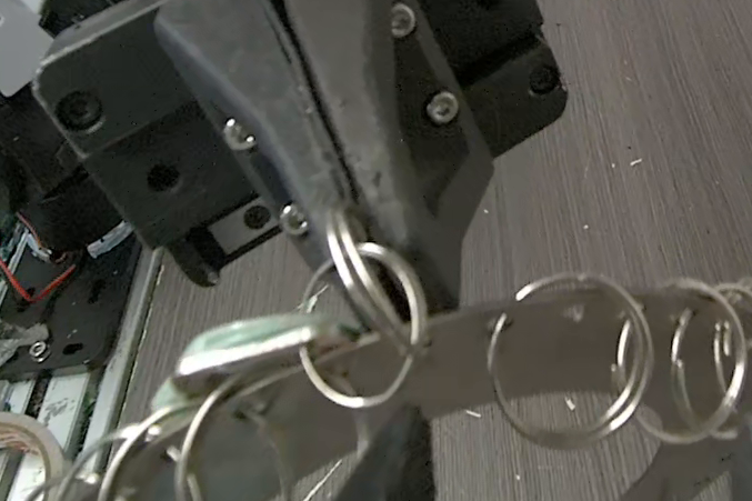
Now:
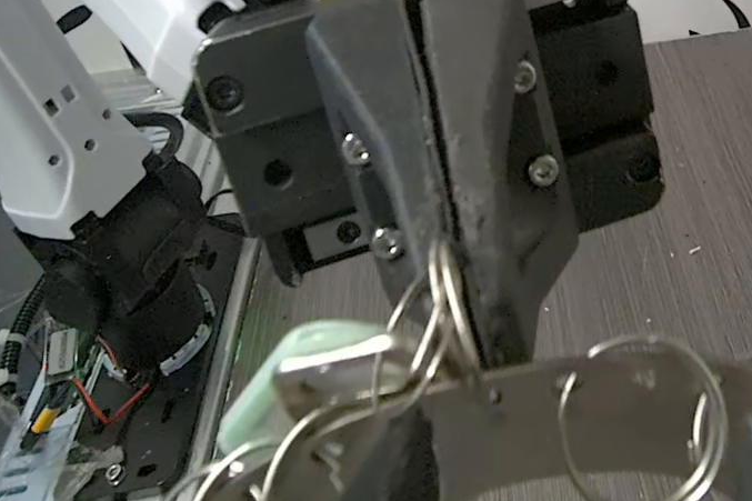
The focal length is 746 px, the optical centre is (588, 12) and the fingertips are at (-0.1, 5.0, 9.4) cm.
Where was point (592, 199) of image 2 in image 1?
[499, 122]
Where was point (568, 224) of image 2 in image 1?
[478, 154]
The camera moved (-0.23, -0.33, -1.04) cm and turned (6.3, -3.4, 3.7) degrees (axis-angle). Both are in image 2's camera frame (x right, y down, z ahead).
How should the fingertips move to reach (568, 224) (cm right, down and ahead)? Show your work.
Match in image 1: (478, 154)
Lens distortion: small, but non-square pixels can throw off triangulation
Depth by eye ≈ 16.8 cm
Right of the camera ≈ -0.4 cm
Down from the camera ≈ 4.5 cm
From the fingertips = (right, down, depth) − fingertips = (-0.4, 4.5, 16.8) − (-0.1, 5.0, 9.4) = (-0.3, -0.5, 7.4) cm
Would closing now pinch that exact spot? no
